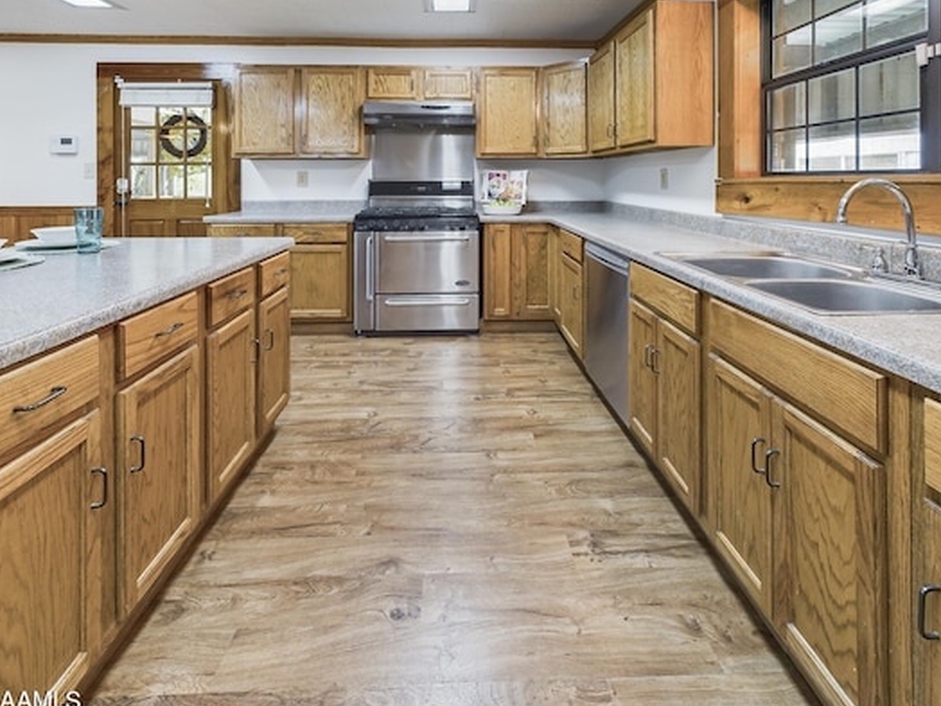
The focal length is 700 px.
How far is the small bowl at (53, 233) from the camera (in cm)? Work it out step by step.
Edge pixels: (31, 234), (75, 232)
Physical size ≈ 15.1 cm
Apparent size = √((75 - 31)² + (234 - 232)²) = 44 px
Depth = focal length · physical size / apparent size = 700 · 15.1 / 44 = 240.2 cm
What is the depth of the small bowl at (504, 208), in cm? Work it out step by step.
Edge pixels: (480, 208), (522, 209)
Physical size ≈ 33.7 cm
Apparent size = √((522 - 480)² + (209 - 208)²) = 42 px
Depth = focal length · physical size / apparent size = 700 · 33.7 / 42 = 561.7 cm
